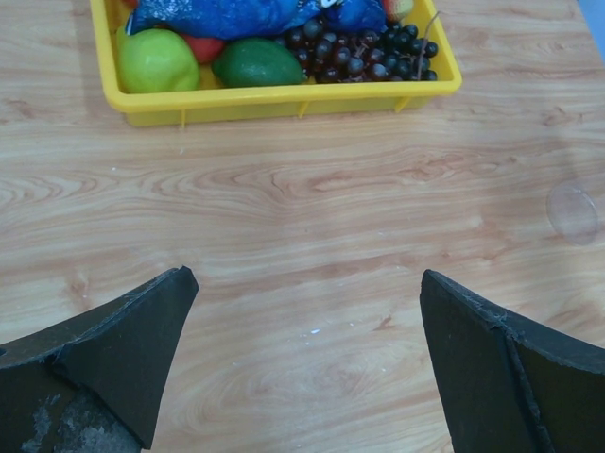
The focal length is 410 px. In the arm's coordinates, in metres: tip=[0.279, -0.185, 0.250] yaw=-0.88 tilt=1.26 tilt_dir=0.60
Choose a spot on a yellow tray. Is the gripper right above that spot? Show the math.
Yellow tray: at (211, 104)
Where the gripper would land: (229, 339)
Error right in the image ≈ -0.037 m
Error up in the image ≈ 0.198 m
Image right, in the arm's axes = (cos(yaw), sin(yaw)) = (cos(-0.88), sin(-0.88)) = (0.637, -0.771)
Image up, in the arm's axes = (-sin(yaw), cos(yaw)) = (0.771, 0.637)
Move = error right × image right + error up × image up = -0.037 × (0.637, -0.771) + 0.198 × (0.771, 0.637) = (0.129, 0.155) m
Target = tip + move = (0.279, -0.185) + (0.129, 0.155) = (0.408, -0.030) m
Distance to move = √(0.129² + 0.155²) = 0.202 m
Lined up (within 0.02 m)? 0.202 ≥ 0.02, so no
